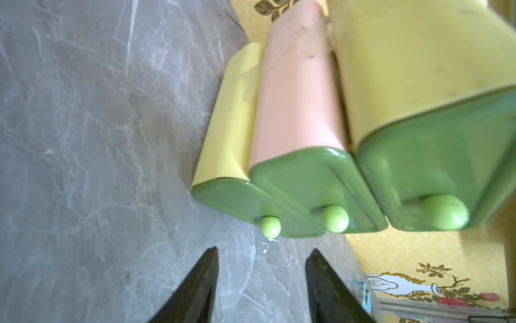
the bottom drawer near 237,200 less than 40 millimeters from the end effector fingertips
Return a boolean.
False
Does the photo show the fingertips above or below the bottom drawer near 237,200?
The fingertips appear below the bottom drawer near 237,200 in the photo.
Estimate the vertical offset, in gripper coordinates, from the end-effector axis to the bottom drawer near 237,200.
Shift 2.3 centimeters down.
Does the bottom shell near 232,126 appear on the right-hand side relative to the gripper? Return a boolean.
False
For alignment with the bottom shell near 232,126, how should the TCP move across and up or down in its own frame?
It's 2.6 centimeters left and 3.5 centimeters up in the gripper's frame.
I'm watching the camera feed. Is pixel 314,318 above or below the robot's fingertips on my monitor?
In the picture, pixel 314,318 is below the robot's fingertips.
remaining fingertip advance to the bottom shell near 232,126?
Looks like 10.2 centimeters.
